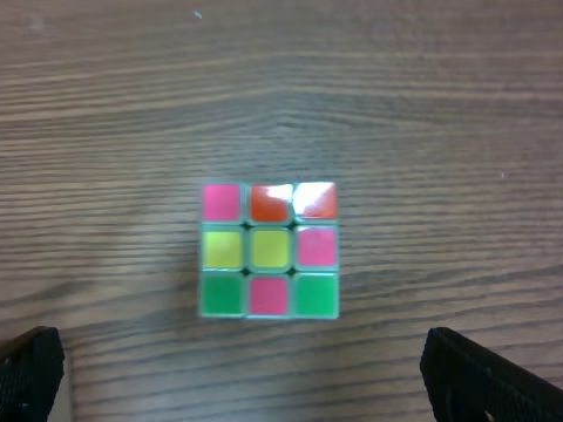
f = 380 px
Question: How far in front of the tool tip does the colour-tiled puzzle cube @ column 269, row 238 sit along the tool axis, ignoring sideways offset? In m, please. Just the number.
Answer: 0.061

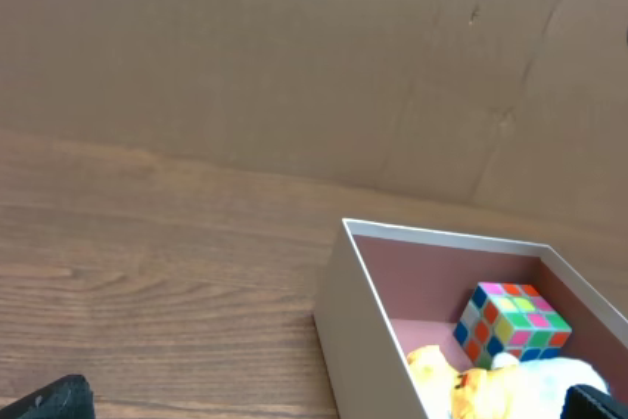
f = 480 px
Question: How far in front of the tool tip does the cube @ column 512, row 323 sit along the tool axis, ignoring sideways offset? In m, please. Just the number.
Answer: 0.218

